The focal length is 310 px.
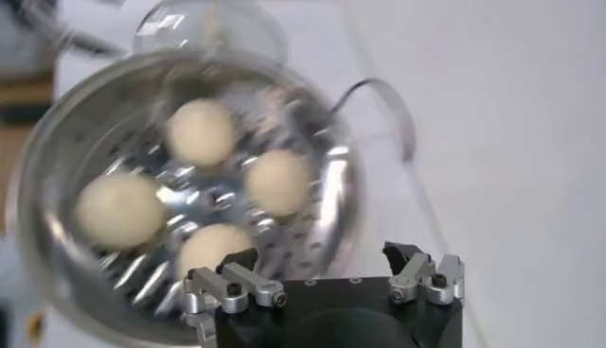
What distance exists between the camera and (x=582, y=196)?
0.69 meters

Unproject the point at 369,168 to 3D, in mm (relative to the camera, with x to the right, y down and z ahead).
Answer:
(123, -22, 602)

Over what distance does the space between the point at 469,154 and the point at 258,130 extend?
494mm

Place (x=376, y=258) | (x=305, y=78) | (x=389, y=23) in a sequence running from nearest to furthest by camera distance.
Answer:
(x=376, y=258)
(x=305, y=78)
(x=389, y=23)

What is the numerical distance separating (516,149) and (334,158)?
22.61 inches

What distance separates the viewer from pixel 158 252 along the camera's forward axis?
311 mm

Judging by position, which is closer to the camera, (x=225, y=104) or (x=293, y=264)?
(x=293, y=264)

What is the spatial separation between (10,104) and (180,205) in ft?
4.89

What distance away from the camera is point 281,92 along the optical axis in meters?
0.36

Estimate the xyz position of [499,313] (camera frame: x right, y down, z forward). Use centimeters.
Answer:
(33.1, 22.8, 52.7)

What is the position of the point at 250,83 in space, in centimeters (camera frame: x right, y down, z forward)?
(-6.6, -11.5, 37.3)

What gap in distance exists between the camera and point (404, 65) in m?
0.73

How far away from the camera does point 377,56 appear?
28.04 inches

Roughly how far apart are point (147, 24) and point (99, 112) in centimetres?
36.8

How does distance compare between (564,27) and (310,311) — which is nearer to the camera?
(310,311)

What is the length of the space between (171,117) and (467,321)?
0.55 metres

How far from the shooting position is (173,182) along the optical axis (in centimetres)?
34.1

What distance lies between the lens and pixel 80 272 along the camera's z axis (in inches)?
10.74

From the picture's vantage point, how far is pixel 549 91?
2.636 ft

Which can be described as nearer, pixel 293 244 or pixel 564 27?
pixel 293 244

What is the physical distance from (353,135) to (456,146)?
233 millimetres

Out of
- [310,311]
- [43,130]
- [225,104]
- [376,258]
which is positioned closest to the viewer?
[310,311]

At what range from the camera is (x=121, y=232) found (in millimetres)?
287
